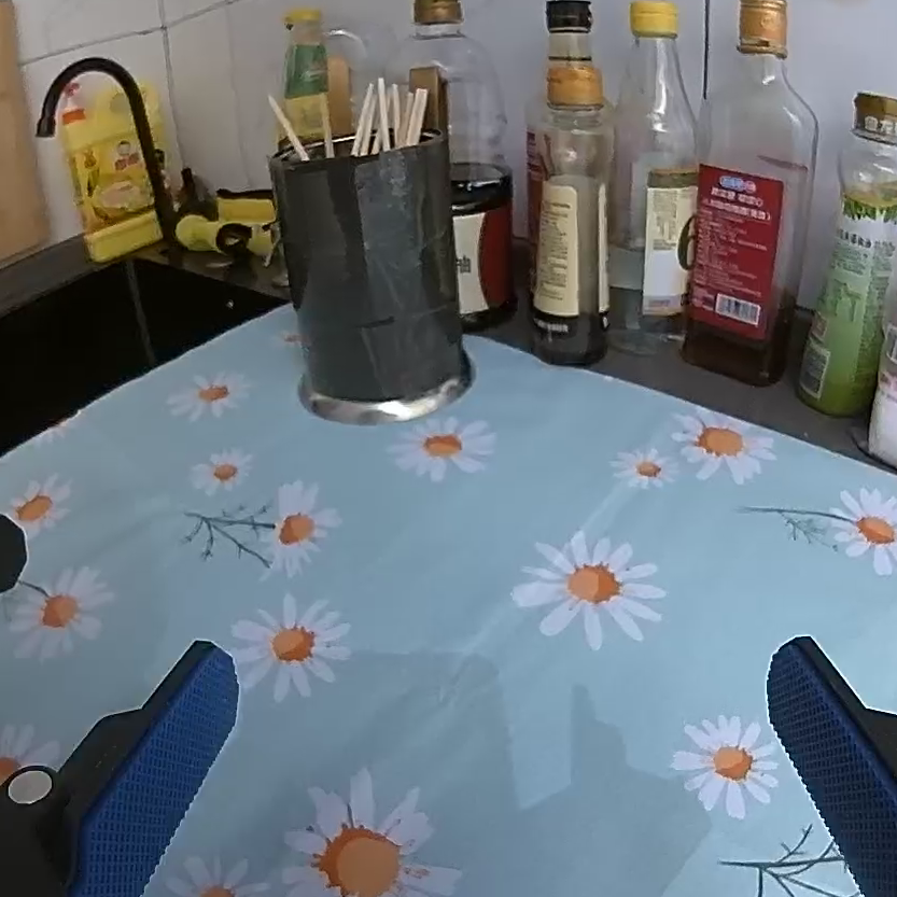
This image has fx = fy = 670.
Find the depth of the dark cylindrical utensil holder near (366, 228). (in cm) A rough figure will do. approx. 34 cm
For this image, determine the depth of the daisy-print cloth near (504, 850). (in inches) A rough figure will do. approx. 8 in
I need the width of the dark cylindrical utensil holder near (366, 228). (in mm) approx. 99 mm
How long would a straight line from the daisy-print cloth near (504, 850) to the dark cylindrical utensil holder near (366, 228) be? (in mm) approx. 302 mm
